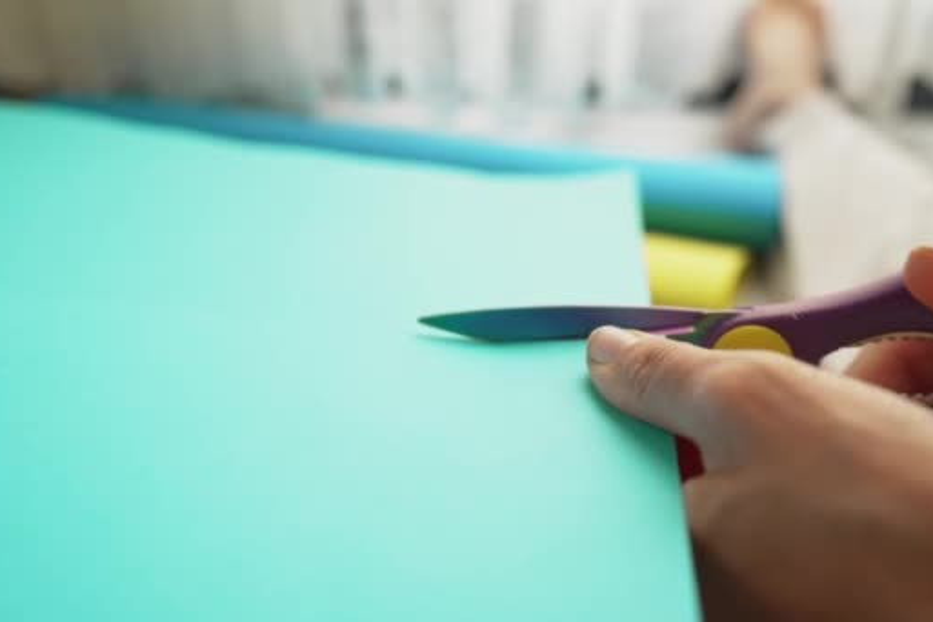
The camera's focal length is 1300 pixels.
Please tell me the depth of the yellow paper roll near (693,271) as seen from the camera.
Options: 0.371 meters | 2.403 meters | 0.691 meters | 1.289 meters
0.691 meters
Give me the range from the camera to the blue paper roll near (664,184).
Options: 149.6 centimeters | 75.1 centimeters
75.1 centimeters
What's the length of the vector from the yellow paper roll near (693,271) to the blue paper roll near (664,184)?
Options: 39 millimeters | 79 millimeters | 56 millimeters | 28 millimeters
79 millimeters
